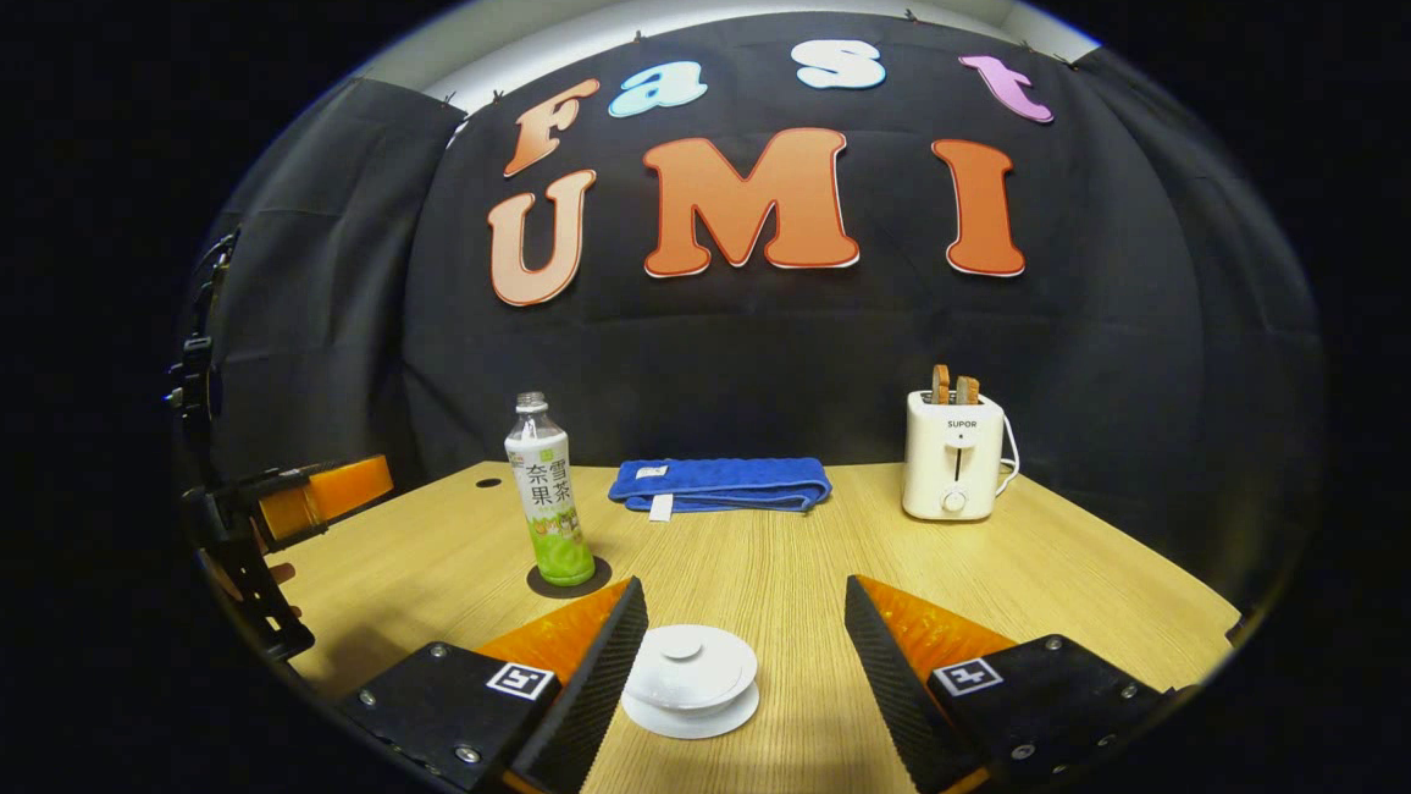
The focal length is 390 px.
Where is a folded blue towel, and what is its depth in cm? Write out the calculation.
Location: (719, 480)
Endpoints: (609, 491), (831, 486)
Size in pixels = sqrt((831 - 609)**2 + (491 - 486)**2) = 222 px
Physical size ~ 34.8 cm
Distance from the camera = focal length * physical size / size in pixels = 390 * 34.8 / 222 = 61.1 cm
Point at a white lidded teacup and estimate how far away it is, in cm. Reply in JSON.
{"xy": [690, 677], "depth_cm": 17.0}
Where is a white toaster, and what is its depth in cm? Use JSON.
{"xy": [953, 456], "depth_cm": 42.5}
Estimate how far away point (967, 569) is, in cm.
32.5
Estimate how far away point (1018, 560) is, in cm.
31.6
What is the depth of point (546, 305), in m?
0.700
